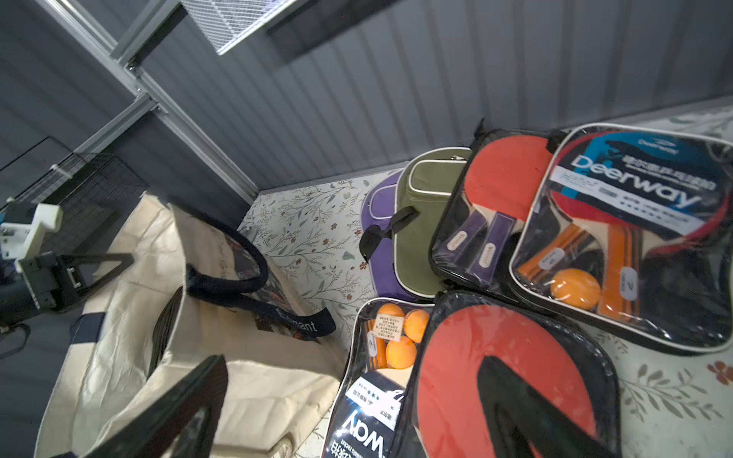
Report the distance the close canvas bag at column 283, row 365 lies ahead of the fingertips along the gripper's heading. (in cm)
12.8 centimeters
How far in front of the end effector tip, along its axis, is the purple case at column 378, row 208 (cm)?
42.3 centimeters
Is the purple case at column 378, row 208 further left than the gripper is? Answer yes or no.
no
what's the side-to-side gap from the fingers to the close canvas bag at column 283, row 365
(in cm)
left by 8.2 centimeters
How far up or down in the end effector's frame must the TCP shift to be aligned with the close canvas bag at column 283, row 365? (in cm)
down by 16.9 centimeters
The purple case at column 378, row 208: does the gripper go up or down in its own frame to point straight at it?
down
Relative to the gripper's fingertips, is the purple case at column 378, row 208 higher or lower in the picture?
higher
